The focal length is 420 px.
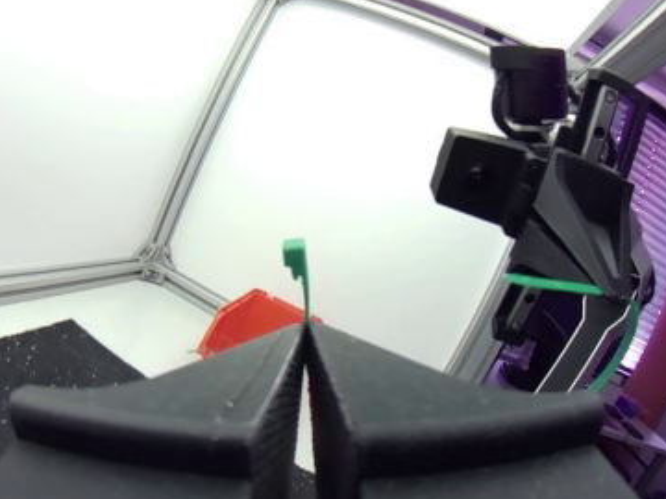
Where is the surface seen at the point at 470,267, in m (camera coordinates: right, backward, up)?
(0.285, -0.835, -0.039)

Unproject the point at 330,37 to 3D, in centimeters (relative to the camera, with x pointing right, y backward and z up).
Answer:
(-0.1, -84.6, 46.7)

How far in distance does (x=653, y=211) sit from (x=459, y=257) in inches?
94.48

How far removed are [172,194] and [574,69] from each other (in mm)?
906

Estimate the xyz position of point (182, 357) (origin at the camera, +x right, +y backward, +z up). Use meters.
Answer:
(-0.245, -0.644, -0.181)

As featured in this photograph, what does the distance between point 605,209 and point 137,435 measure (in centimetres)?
20.4

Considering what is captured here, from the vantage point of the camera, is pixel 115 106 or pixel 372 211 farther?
pixel 372 211

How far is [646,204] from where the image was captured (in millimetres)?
2247

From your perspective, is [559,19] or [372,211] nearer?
[559,19]

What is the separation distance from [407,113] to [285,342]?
825mm

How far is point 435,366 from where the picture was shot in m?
0.852

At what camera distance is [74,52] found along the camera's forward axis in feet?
1.518

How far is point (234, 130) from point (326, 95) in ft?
0.724

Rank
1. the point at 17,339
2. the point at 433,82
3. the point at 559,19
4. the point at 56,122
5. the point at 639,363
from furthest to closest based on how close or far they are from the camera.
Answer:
the point at 639,363
the point at 433,82
the point at 559,19
the point at 56,122
the point at 17,339

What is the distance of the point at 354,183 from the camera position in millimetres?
860

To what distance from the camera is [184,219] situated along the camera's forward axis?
92.0cm

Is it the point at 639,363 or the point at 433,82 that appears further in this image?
the point at 639,363

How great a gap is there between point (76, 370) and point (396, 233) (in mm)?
637

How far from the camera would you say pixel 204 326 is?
0.810 m

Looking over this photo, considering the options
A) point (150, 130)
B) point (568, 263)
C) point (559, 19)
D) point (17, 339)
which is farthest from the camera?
point (150, 130)

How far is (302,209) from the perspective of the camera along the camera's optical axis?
0.879m

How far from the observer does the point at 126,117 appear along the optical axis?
645mm

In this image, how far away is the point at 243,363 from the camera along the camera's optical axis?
0.070m
